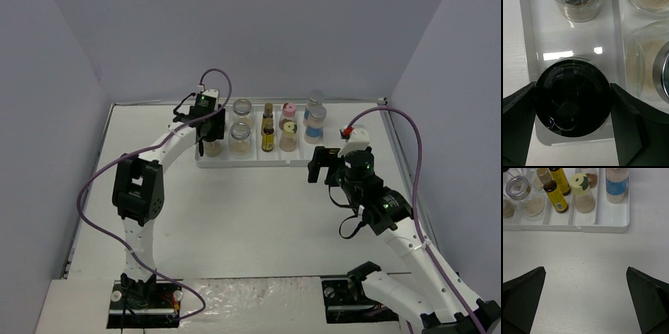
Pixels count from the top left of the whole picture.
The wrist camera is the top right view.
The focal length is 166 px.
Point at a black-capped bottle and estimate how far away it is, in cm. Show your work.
Pixel: (572, 96)
Endpoints: (552, 65), (592, 131)
Size in pixels = √((592 - 552)² + (131 - 65)²) = 77 px
Physical size ≈ 5.7 cm
Distance = focal length × physical size / size in pixels = 166 × 5.7 / 77 = 12.3 cm
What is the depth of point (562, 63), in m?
0.123
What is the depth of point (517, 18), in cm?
23.2
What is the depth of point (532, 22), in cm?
22.8
